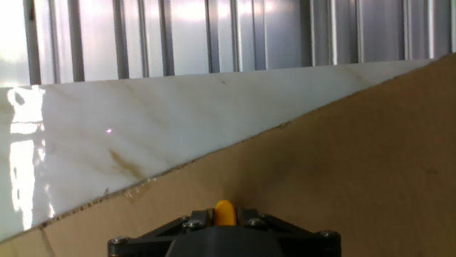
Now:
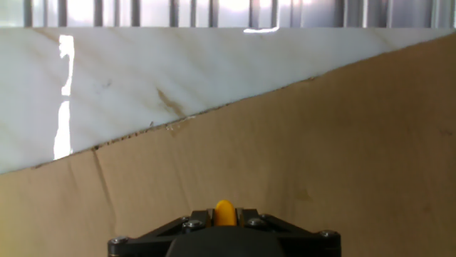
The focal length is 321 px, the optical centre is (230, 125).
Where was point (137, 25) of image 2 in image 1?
[82, 80]
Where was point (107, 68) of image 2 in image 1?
[50, 131]
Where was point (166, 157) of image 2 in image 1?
[126, 228]
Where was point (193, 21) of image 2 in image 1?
[146, 72]
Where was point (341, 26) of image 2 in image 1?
[310, 65]
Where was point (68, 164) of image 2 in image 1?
[12, 247]
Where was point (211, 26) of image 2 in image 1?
[167, 75]
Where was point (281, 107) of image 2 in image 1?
[253, 159]
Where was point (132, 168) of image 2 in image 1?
[87, 245]
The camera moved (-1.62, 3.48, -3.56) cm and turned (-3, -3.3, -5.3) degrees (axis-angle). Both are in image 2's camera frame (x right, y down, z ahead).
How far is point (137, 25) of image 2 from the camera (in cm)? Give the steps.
Match in image 1: (82, 80)
Lens distortion: small
With the camera's turn undone = (82, 80) rotated by (3, 3.3, 5.3) degrees = (108, 52)
Shift in x = 108 - 137 = -29 px
Pixels from centre = 108 - 230 = -122 px
Depth = (focal length * move right - pixels from centre * move ahead) / shift = (321 * (-1.62) - (-122) * (-3.56)) / (-29) = (-520.02 - 434.32) / (-29) = -954.34 / (-29) = 32.9 cm
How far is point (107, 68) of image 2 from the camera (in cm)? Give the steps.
Match in image 1: (50, 131)
Lens distortion: small
With the camera's turn undone = (50, 131) rotated by (3, 3.3, 5.3) degrees = (74, 99)
Shift in x = 74 - 107 = -33 px
Pixels from centre = 74 - 230 = -156 px
Depth = (focal length * move right - pixels from centre * move ahead) / shift = (321 * (-1.62) - (-156) * (-3.56)) / (-33) = (-520.02 - 555.36) / (-33) = -1075.38 / (-33) = 32.6 cm
